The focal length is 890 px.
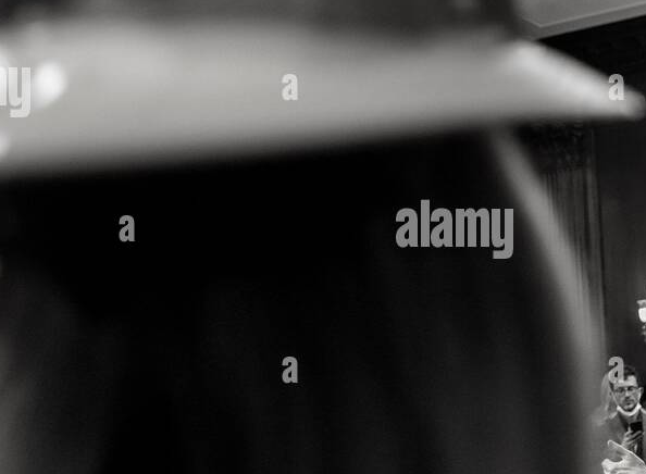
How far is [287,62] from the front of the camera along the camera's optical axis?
543 millimetres

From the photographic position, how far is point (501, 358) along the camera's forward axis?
590mm

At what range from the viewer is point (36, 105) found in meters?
0.58

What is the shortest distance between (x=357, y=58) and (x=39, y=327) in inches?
10.8

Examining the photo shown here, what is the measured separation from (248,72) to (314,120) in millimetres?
52

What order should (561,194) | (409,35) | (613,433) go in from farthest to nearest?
(561,194) > (613,433) > (409,35)

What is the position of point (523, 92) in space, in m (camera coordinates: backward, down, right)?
(-0.56, -0.09, 0.13)

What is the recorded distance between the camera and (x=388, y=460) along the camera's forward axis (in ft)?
2.07

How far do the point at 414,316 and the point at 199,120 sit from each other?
0.19 metres

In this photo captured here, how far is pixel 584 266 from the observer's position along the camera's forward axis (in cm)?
582

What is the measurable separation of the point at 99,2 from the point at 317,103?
0.13 meters

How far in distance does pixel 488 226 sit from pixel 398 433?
17 centimetres

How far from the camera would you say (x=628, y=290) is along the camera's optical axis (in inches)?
225

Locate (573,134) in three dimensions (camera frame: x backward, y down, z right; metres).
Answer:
(-6.04, -0.72, 1.73)

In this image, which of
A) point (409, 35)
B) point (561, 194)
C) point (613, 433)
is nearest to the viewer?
point (409, 35)

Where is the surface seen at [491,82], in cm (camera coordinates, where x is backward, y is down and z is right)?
(-54, -10, 10)

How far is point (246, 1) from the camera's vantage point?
1.74 ft

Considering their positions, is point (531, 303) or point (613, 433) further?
point (613, 433)

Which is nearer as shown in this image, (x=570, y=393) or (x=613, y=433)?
(x=570, y=393)

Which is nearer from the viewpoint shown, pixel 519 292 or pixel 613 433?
pixel 519 292

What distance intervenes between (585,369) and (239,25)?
0.32 m

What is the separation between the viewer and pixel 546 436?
59 centimetres

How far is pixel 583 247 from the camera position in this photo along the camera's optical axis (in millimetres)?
5901
